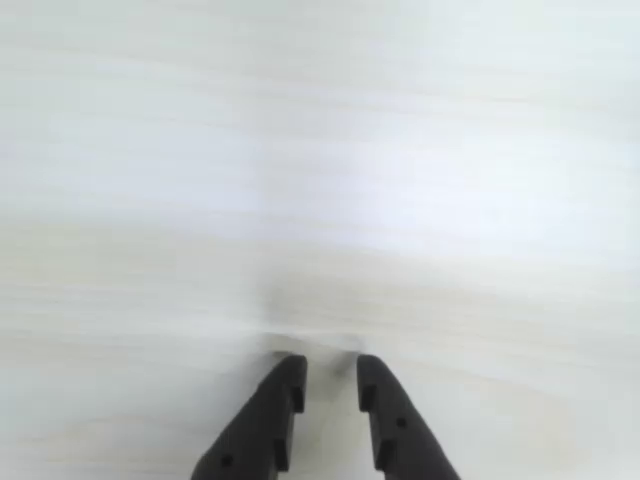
Q: Checking: how far is the spot at column 529, row 85 from my camera right now?
A: Somewhere near 4.7 inches.
Q: What's the z-distance of the spot at column 22, row 75 from the camera?
A: I'd say 4.7 inches.
Q: How far from the camera would you say the spot at column 114, row 196 is?
A: About 4.7 inches from the camera.
Q: The spot at column 272, row 81 is how far from the spot at column 529, row 85?
A: Around 3.5 inches, point to point.
Q: how far away is the spot at column 310, row 244 from the spot at column 114, row 196
A: roughly 2.7 inches
